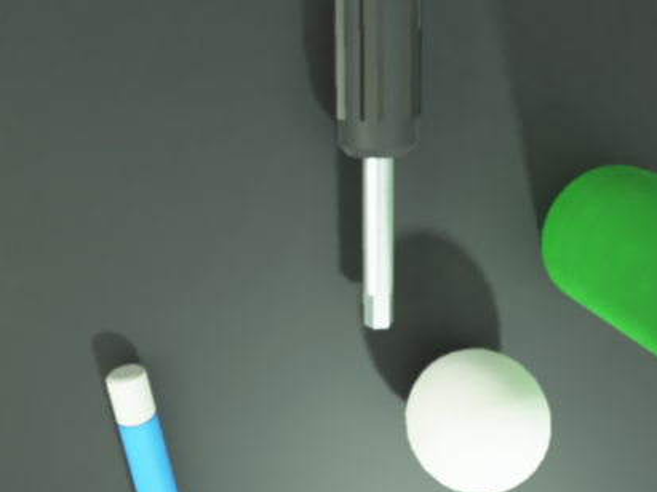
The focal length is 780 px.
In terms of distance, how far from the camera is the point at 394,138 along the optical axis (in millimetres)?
196

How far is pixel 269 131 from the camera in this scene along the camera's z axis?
8.31 inches

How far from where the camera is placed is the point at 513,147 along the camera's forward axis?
226mm

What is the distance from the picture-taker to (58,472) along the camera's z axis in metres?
0.226

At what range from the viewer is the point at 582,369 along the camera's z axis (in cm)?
25.0

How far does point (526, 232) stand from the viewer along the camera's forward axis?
234 millimetres

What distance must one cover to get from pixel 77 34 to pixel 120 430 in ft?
0.352

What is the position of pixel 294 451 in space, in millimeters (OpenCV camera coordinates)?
(-10, 62, 238)

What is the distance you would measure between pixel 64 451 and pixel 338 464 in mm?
81

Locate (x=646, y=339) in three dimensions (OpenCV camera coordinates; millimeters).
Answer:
(77, 22, 191)

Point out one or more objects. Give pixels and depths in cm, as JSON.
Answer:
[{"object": "screwdriver", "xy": [378, 103], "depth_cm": 19.2}, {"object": "ball", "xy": [478, 420], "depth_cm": 20.5}, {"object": "pen", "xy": [154, 480], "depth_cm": 22.1}]

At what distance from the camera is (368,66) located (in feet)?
0.622

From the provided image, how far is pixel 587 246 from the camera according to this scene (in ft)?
0.689
